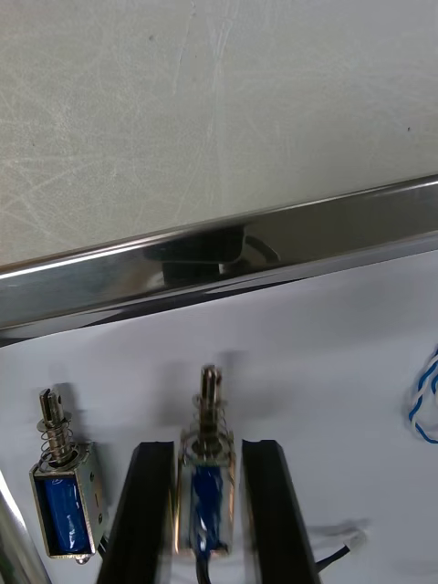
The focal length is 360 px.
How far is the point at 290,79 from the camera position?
0.314 ft

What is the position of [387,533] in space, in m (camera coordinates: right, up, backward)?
(0.066, -0.093, -0.132)

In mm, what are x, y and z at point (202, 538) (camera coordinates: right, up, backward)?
(-2, -63, -88)

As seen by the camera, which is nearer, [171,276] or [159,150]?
[171,276]

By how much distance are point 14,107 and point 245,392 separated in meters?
0.105

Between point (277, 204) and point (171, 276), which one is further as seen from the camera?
point (277, 204)

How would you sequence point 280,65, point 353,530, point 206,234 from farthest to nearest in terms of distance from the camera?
point 353,530 → point 280,65 → point 206,234

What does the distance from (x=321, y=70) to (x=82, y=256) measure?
0.079 metres

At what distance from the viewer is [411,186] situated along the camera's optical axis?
73mm

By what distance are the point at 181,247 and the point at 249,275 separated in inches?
0.62

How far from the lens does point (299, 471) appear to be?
123 millimetres

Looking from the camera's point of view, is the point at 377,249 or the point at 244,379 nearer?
the point at 377,249

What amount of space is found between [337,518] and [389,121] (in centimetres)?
13.4

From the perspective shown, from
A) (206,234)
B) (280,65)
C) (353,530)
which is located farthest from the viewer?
(353,530)

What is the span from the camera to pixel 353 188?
10.3cm

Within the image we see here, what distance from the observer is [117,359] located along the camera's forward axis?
0.357 ft

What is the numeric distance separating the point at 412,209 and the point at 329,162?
3.4 centimetres

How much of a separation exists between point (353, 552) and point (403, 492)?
31 millimetres

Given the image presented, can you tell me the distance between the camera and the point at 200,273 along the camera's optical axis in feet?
0.247

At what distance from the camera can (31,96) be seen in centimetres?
9.3

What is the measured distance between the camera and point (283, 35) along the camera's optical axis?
0.305ft

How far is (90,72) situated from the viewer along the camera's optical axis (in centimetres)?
9.2

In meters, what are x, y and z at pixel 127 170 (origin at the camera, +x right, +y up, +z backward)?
(-0.023, 0.031, -0.098)
